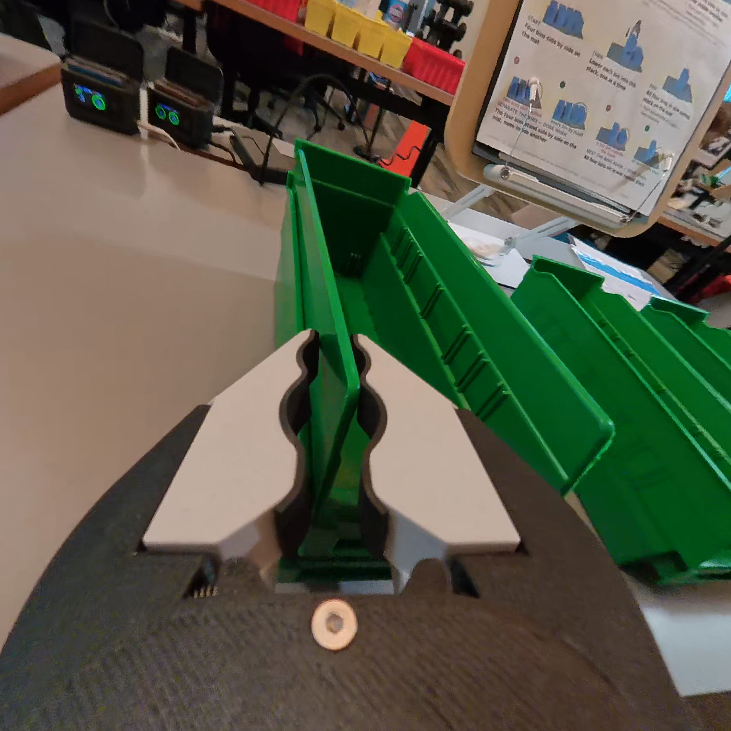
I wonder if the spot at x=523, y=712 is further away from the camera than the spot at x=186, y=98.
(a) Yes (b) No
Answer:
b
How far into the scene is the spot at x=584, y=185, counting from the camera?
(a) 48.8 centimetres (b) 92.9 centimetres (c) 25.6 centimetres
Answer:
a
From this vantage point, how far off is the spot at x=659, y=31?
(a) 26.8 centimetres (b) 44.7 centimetres
Answer:
b
What's the distance from my viewpoint to the spot at x=53, y=246?
(a) 29.3 centimetres (b) 49.4 centimetres (c) 17.4 centimetres (d) 83.3 centimetres
Answer:
a
From where the camera is, is the spot at x=32, y=395 the more distant one compared to the spot at x=533, y=290?
(a) No (b) Yes
Answer:
a
